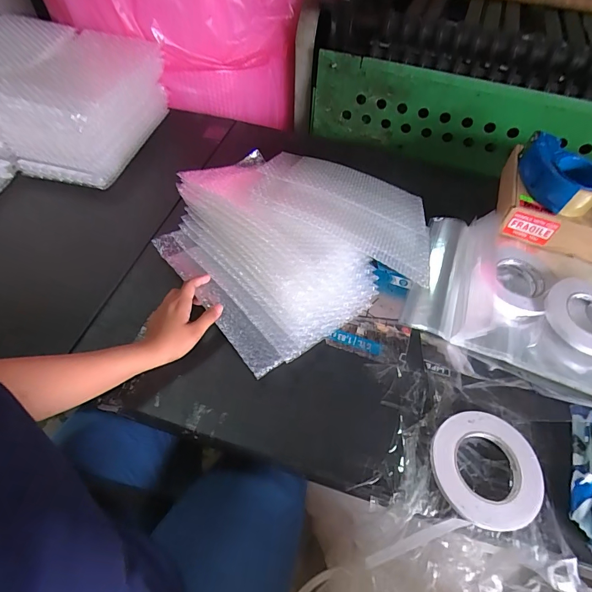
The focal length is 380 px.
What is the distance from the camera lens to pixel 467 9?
957mm

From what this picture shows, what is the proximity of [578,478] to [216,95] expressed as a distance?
97.5 cm

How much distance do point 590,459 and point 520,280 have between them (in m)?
0.304

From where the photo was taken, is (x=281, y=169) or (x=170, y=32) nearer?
(x=281, y=169)

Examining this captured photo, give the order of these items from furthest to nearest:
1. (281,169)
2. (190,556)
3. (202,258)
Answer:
(281,169), (202,258), (190,556)

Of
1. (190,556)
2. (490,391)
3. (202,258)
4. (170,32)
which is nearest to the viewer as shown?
(190,556)

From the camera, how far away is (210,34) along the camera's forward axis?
79.2 centimetres

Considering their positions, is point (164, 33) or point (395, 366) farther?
point (164, 33)

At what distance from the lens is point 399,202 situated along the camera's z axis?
693 millimetres

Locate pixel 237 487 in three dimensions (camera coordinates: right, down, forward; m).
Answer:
(-0.076, 0.248, 0.486)

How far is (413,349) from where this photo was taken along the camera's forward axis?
572 millimetres

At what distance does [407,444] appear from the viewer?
1.587 feet

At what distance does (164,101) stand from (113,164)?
0.751 ft

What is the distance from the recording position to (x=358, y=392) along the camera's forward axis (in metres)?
0.528

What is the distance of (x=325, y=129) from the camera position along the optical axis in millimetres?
994

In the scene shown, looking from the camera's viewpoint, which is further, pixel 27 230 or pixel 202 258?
pixel 27 230

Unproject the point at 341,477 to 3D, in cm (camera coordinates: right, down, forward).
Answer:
(5.6, 22.3, 46.1)

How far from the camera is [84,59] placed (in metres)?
0.728

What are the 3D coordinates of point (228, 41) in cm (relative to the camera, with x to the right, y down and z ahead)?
(-14.3, -54.5, 80.1)

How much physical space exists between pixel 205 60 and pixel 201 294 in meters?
0.577

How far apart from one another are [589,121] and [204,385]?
0.923 meters

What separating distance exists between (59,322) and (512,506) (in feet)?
2.956

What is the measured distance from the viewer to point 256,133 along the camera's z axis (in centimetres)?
88.8
